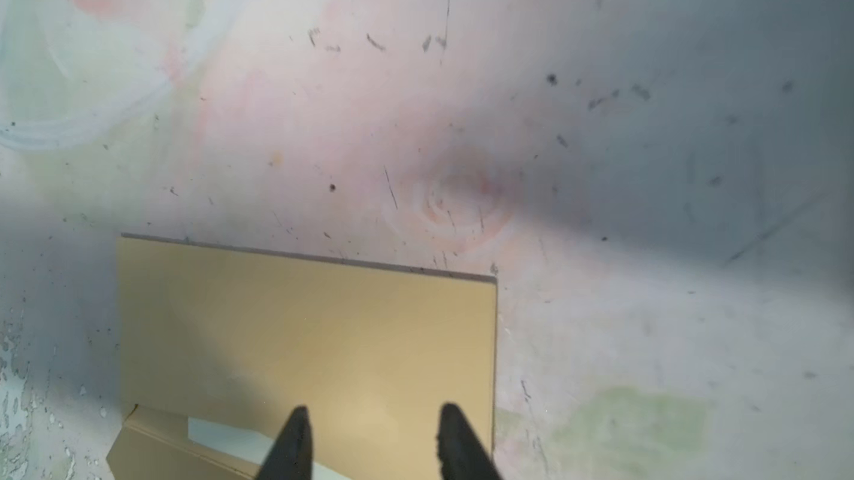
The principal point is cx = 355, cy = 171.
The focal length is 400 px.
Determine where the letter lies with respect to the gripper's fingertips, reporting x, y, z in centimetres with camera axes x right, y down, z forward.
(-7.1, 6.7, 11.8)

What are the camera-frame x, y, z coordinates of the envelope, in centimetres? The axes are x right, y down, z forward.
(-2.9, 5.3, 18.9)

